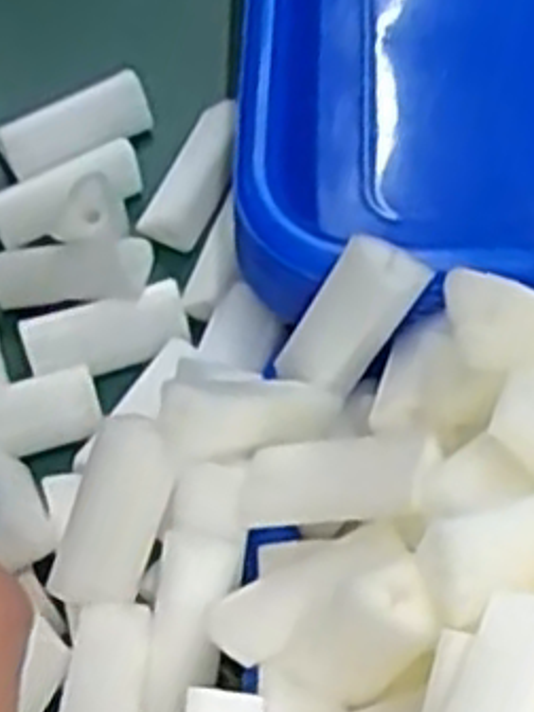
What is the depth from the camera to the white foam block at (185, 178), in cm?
36.4
